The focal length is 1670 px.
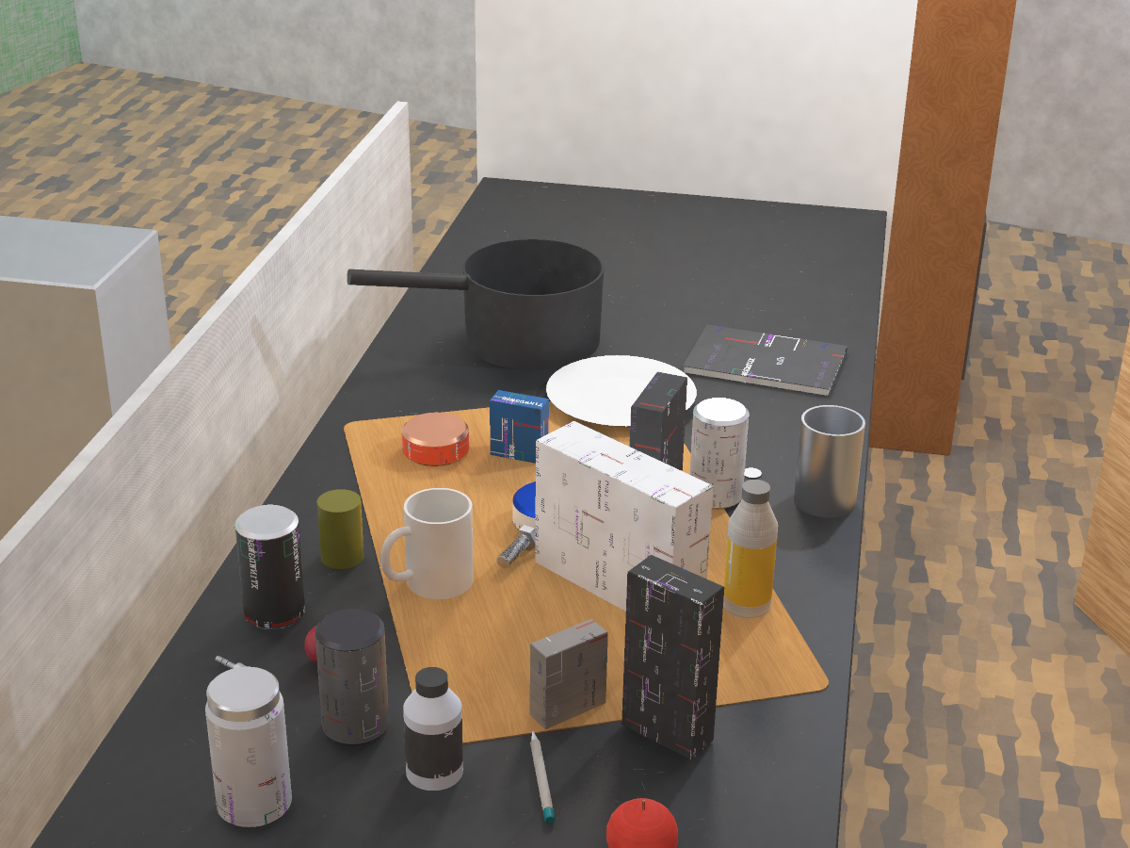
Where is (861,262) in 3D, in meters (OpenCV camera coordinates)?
(0.475, -0.259, 2.674)

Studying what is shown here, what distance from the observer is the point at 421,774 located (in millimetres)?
1567

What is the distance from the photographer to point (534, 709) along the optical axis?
1.659m

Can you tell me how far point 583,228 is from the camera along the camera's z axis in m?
2.782

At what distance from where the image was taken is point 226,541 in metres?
2.305

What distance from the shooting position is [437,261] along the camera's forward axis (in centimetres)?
265.5

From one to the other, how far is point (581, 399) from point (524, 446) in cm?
17.5

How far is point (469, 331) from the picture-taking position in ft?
7.766

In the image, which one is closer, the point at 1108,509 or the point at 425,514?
the point at 425,514

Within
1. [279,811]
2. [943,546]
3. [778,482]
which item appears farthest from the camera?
[943,546]

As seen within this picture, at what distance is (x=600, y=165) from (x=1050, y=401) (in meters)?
1.253

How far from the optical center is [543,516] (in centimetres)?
186.8

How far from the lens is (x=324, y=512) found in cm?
186.3

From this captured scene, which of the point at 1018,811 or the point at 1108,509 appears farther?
the point at 1108,509

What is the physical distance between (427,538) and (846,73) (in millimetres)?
1342

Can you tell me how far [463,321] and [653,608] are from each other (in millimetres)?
982

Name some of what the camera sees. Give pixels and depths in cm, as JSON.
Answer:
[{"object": "can", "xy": [719, 448], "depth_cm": 196.9}]

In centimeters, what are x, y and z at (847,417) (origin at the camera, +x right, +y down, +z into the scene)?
(34.0, -0.7, 201.1)
